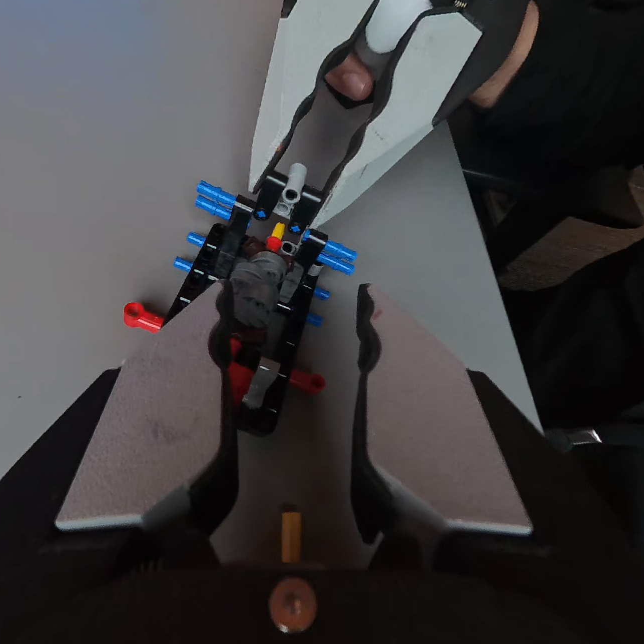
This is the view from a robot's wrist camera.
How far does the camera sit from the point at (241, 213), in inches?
6.3 inches
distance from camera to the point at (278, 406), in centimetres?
15.7 centimetres
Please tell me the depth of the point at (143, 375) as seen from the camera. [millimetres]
88 millimetres
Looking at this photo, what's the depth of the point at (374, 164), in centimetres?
16.8 centimetres
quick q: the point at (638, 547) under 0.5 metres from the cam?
yes
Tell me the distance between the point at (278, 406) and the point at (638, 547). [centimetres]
19.2 centimetres
